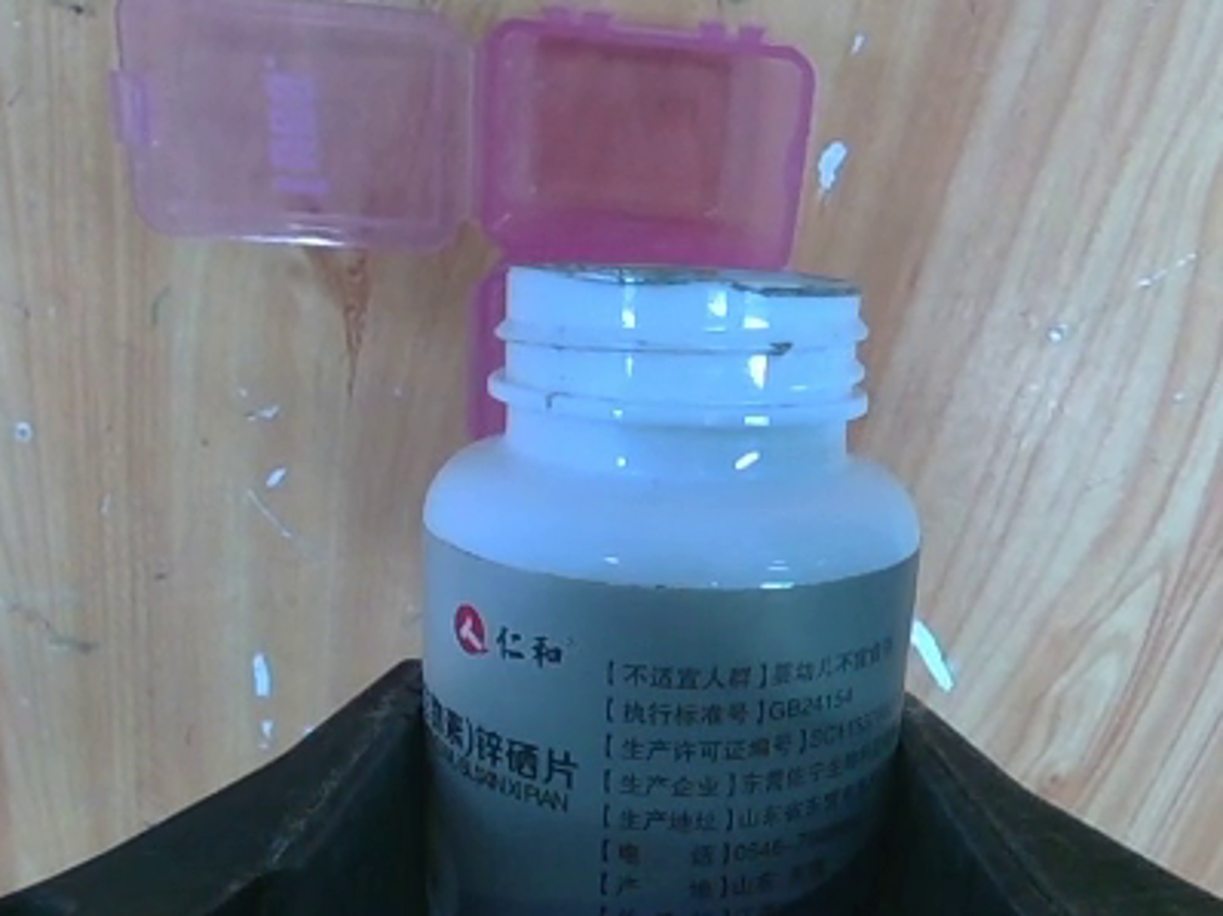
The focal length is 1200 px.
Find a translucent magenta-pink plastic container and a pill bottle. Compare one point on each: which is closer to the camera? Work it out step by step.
Translucent magenta-pink plastic container: at (596, 136), depth ≈ 16.0 cm
Pill bottle: at (669, 598), depth ≈ 10.1 cm
Depths: 10.1 < 16.0
Answer: pill bottle
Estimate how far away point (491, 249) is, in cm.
17.0
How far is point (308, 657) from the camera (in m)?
0.20
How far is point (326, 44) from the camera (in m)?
0.14
